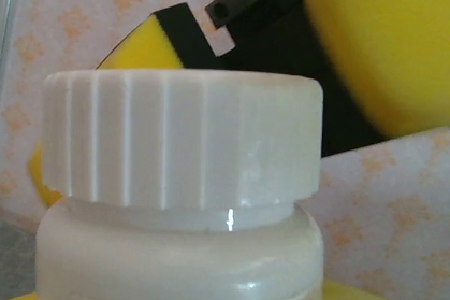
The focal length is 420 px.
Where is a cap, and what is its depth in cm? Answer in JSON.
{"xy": [138, 138], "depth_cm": 4.6}
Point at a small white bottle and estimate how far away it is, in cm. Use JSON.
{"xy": [180, 254], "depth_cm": 4.6}
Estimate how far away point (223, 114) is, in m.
0.045
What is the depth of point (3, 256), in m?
0.615
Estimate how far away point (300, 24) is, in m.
0.118
